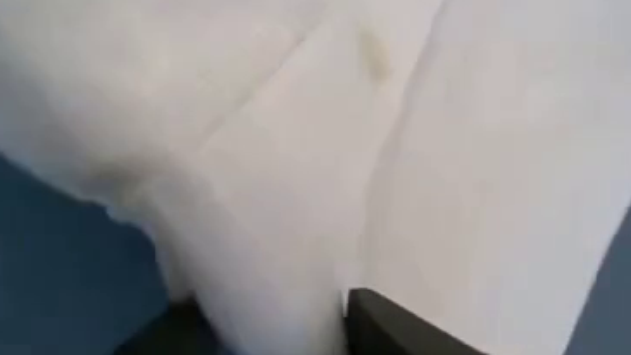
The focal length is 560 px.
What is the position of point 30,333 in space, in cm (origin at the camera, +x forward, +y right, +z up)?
(12.6, -7.0, -3.8)

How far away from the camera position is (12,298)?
0.125 m

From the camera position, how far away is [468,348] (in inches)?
3.16

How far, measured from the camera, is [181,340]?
0.075 meters

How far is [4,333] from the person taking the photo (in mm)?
123

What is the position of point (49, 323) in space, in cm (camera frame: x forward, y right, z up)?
(12.9, -6.7, -3.6)

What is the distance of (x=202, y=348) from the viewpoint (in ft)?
0.260

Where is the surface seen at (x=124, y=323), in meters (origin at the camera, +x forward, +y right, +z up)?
(0.139, -0.050, -0.038)

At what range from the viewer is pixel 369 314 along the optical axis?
9.3 cm

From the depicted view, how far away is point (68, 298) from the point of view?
13.3cm

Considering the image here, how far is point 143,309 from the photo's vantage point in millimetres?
143

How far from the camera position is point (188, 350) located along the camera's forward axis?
2.85 inches

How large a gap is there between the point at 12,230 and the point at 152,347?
0.077 metres
